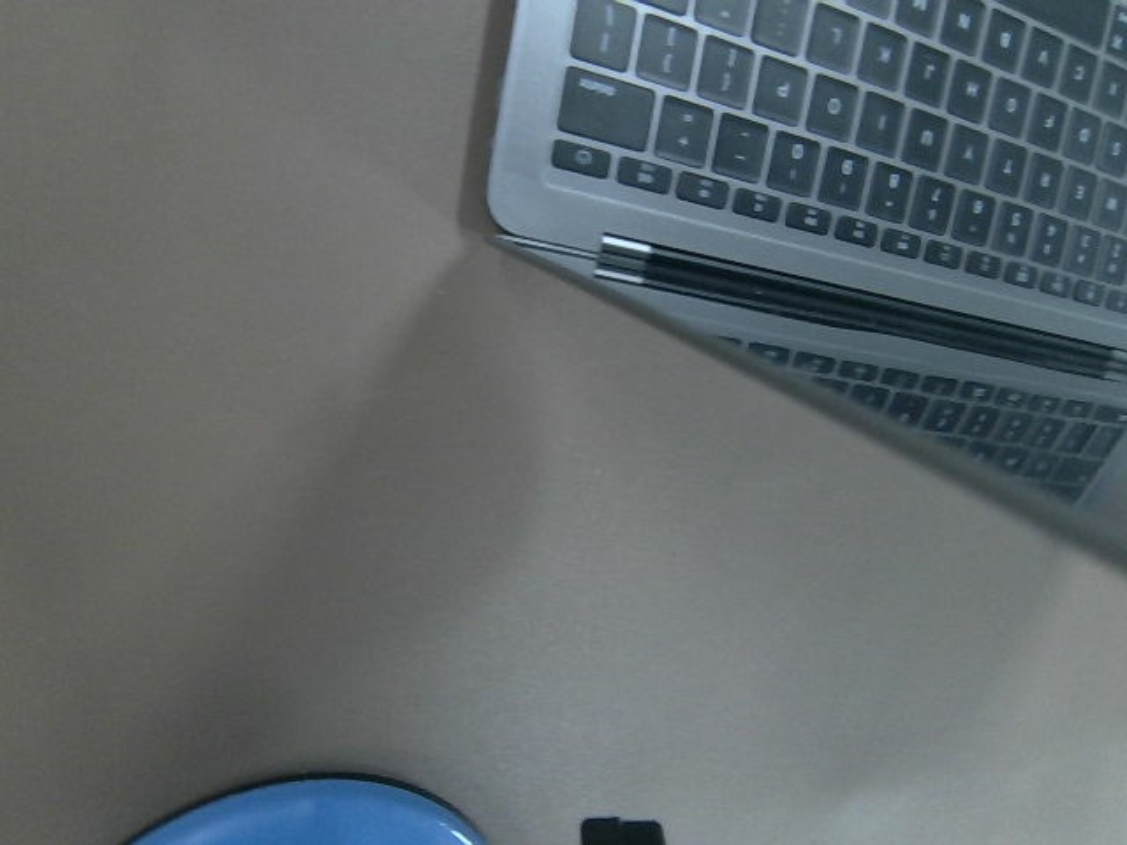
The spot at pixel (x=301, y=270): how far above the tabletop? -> 0.0 cm.
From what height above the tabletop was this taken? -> 21.3 cm.
